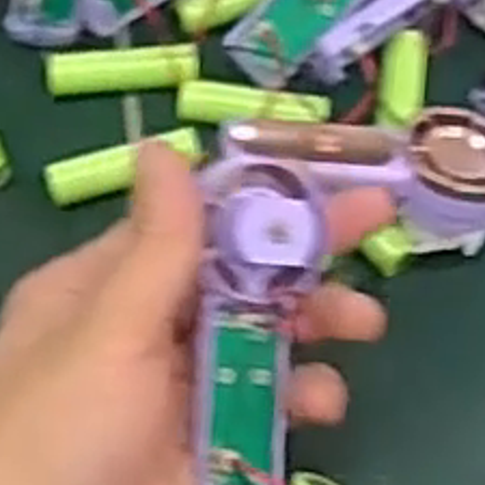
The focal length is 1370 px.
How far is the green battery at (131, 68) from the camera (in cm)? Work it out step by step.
Edges: (45, 75), (200, 65)
Real span ≈ 5.3 cm
Span in the image = √((200 - 45)² + (75 - 65)²) = 155 px
Distance from the camera = focal length · real span / span in the image = 1370 · 5.3 / 155 = 46.8 cm
